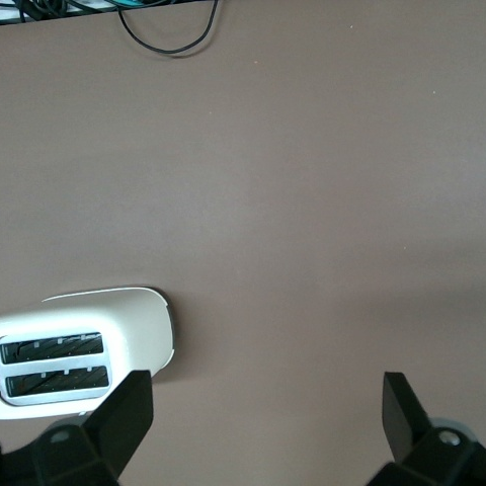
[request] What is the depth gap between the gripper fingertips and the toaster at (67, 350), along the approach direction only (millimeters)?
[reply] 330 millimeters
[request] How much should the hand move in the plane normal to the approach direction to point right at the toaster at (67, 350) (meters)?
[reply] left by 0.280 meters; down by 0.101 meters
